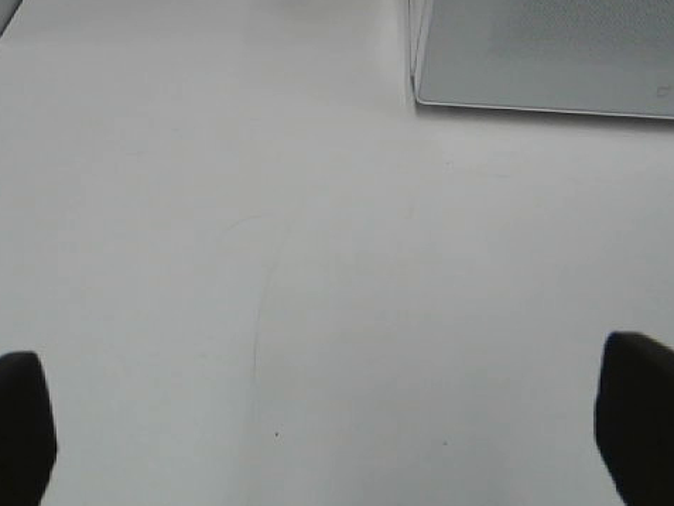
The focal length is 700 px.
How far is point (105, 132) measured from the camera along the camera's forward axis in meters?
0.52

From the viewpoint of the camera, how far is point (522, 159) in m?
0.52

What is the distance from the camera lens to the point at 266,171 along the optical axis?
505mm

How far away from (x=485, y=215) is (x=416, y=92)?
0.377 ft

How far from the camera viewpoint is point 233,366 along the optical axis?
40.8cm

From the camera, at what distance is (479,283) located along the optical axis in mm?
450

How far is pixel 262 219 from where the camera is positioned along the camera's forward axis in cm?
47.7

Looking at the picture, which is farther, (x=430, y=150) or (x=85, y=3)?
(x=85, y=3)

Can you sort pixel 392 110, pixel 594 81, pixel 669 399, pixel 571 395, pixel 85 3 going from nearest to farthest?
pixel 669 399
pixel 571 395
pixel 594 81
pixel 392 110
pixel 85 3

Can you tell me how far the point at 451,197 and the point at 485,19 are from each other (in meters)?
0.12

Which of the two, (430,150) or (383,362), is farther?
(430,150)

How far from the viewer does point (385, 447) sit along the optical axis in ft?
1.25

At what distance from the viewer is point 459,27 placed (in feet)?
1.54

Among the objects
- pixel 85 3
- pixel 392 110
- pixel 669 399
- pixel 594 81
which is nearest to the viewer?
pixel 669 399

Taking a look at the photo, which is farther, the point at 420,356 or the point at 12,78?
the point at 12,78

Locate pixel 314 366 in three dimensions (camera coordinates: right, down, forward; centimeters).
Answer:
(-1.3, 6.7, 41.0)

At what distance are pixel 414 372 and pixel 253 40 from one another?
338mm

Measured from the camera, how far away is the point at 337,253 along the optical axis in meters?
0.46

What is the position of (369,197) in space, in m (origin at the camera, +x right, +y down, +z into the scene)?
(0.023, -0.040, 0.493)

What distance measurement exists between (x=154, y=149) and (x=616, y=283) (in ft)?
1.10

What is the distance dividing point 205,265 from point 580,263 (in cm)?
24.5

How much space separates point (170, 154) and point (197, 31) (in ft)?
0.50

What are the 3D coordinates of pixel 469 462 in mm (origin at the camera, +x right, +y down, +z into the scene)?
(71, 112, 379)
